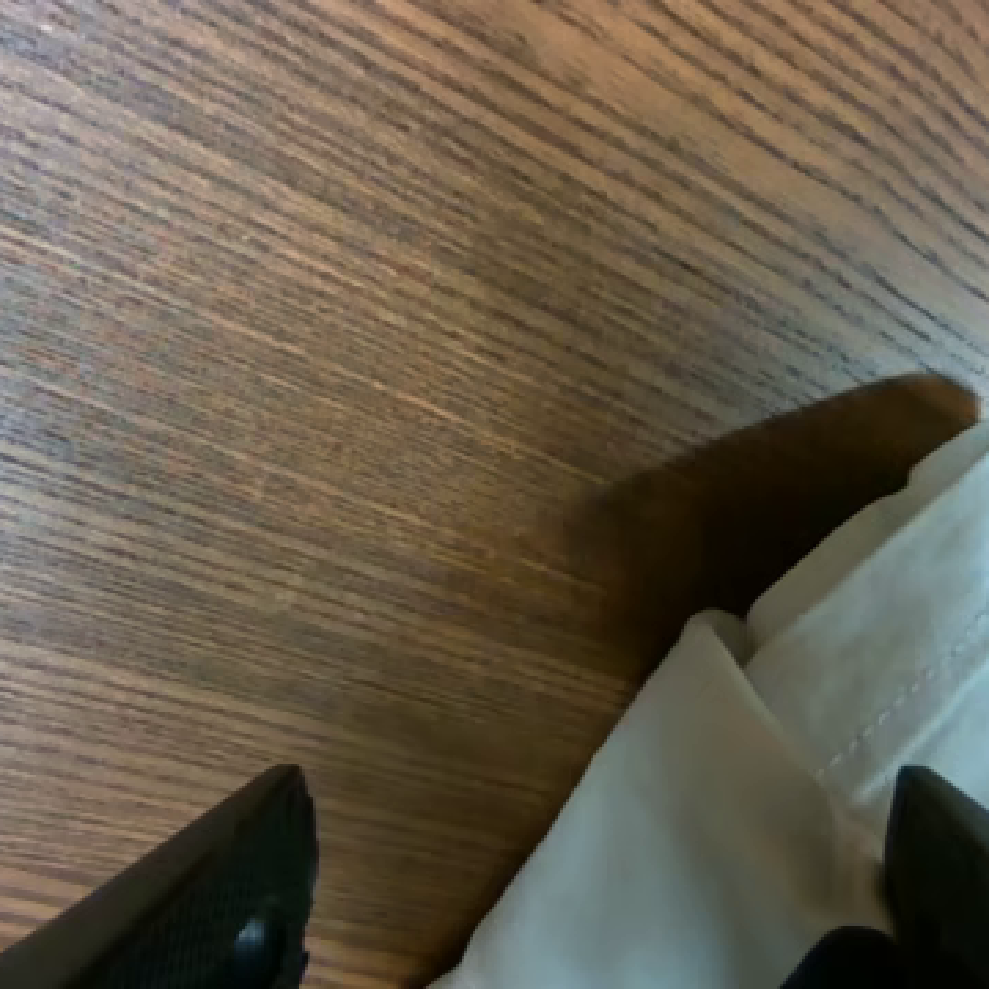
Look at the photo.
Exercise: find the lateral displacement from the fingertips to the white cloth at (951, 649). right 4.6 centimeters
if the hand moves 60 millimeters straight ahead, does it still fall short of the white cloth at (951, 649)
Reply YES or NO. NO
